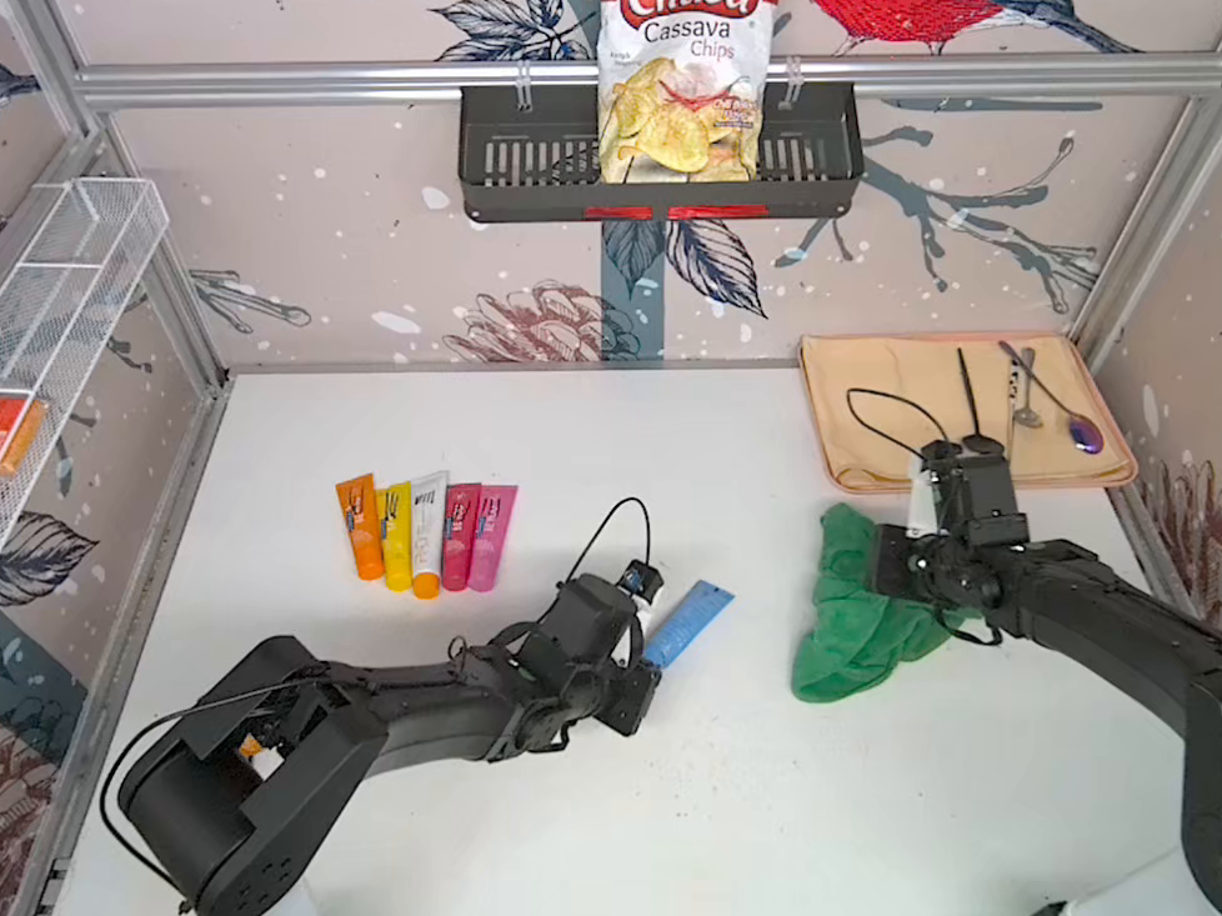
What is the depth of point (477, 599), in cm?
101.6
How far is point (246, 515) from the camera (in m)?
1.09
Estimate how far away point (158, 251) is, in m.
0.93
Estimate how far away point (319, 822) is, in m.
0.47
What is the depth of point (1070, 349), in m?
1.23
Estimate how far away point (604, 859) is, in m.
0.83
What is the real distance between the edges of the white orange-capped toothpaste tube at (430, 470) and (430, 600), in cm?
17.0
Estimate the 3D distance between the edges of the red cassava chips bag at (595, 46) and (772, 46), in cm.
17.1
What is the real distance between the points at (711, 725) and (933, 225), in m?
0.68
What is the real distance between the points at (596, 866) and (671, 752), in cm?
12.7
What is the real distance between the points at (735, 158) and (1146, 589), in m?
0.67
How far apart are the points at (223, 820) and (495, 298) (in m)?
0.85
